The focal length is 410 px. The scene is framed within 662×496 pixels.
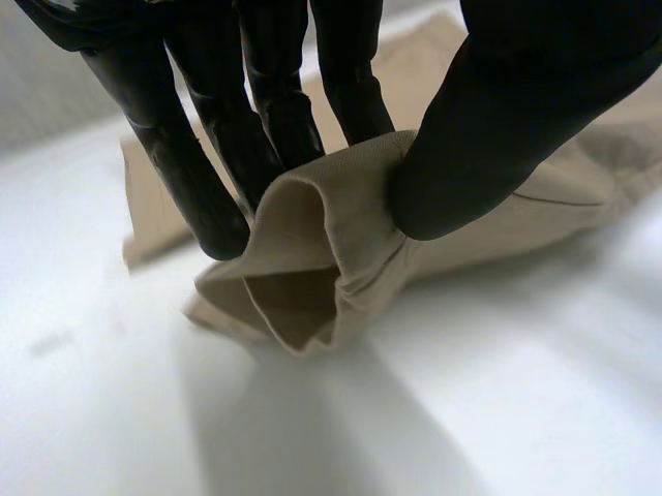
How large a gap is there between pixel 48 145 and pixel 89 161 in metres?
0.144

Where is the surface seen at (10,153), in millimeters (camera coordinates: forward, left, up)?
(673, 537, 164)

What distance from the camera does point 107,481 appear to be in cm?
19.9

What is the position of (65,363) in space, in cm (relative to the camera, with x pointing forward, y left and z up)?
(25.4, 16.8, -7.1)

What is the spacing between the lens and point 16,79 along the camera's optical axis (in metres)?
0.633

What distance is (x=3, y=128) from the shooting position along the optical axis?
0.655m

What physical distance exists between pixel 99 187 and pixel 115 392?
0.382 metres

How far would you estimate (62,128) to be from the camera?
69.1cm

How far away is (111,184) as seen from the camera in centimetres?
53.4

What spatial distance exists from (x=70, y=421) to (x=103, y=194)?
1.196ft

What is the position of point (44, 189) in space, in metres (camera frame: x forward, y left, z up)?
(0.559, 0.399, 0.086)

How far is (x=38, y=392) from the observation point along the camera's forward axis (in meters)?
0.239

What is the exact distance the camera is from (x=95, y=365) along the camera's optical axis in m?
0.251

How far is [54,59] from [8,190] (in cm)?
23.2

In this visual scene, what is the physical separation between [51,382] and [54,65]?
0.619m

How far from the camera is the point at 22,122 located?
0.662m

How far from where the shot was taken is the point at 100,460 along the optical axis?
20.5cm
